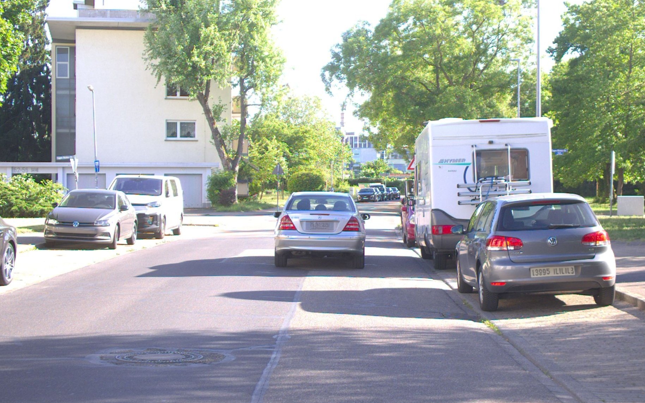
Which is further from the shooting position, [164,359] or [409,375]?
[164,359]

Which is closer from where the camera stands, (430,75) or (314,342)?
(314,342)

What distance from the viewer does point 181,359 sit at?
1095 cm

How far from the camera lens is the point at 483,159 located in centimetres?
2167

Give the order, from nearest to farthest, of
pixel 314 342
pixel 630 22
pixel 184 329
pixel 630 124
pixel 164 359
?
pixel 164 359 → pixel 314 342 → pixel 184 329 → pixel 630 22 → pixel 630 124

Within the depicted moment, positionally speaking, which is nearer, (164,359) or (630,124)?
(164,359)

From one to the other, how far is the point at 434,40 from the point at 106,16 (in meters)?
22.6

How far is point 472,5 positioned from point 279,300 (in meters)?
56.4

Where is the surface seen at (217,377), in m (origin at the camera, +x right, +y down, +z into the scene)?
(-0.87, 1.44, 9.97)

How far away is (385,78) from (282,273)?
5113 centimetres

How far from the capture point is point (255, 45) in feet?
257

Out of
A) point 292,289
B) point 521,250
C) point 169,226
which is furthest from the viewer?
point 169,226

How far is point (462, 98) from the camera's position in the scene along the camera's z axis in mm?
69029

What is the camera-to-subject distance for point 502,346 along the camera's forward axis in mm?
12449

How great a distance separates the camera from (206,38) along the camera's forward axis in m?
73.8

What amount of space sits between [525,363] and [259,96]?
224 feet

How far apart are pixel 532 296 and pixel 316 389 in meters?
6.51

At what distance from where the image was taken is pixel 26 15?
34667 mm

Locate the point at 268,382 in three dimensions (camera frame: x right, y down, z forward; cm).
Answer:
(-44, 147, 989)

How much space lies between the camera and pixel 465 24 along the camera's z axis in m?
71.0

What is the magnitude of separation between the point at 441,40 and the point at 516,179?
1869 inches

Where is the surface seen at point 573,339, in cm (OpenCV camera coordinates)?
(269, 147, 1297)

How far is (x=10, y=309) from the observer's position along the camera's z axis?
15.7m
